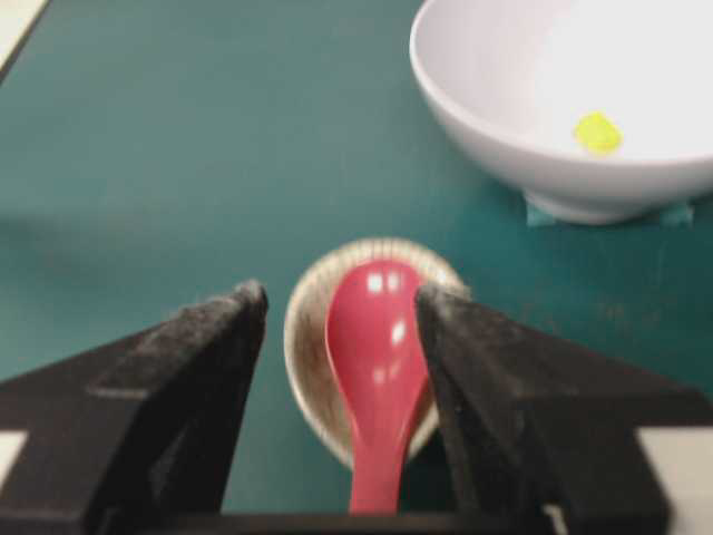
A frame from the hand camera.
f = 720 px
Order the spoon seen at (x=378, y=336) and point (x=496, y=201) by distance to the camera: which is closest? The spoon seen at (x=378, y=336).
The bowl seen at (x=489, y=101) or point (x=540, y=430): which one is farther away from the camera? The bowl seen at (x=489, y=101).
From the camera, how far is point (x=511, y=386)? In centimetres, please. 10.0 centimetres.
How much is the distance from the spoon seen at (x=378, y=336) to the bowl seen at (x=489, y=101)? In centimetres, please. 13.2 centimetres.
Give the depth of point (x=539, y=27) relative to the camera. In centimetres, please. 33.3 centimetres.
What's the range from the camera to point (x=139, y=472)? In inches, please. 3.6 inches.
